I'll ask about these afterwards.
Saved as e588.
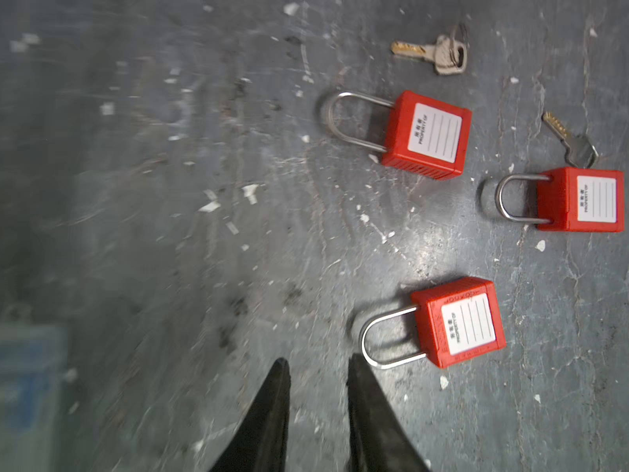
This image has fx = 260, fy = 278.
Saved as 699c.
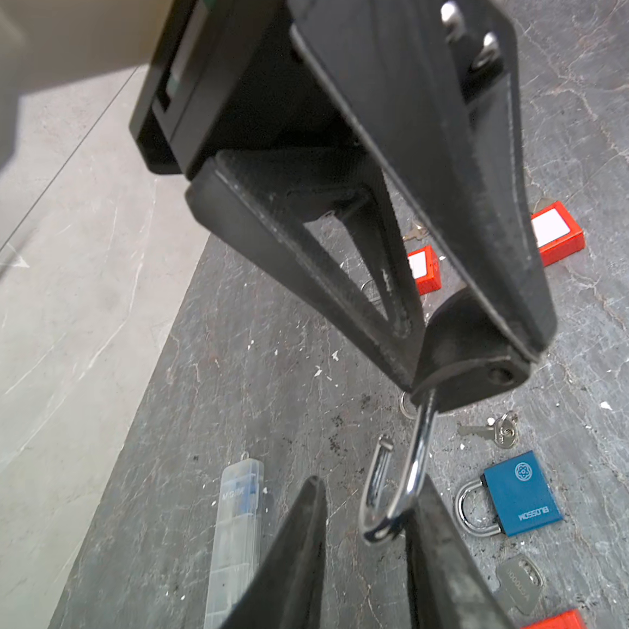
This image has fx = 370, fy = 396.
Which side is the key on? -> right
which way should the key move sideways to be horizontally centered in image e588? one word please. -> left
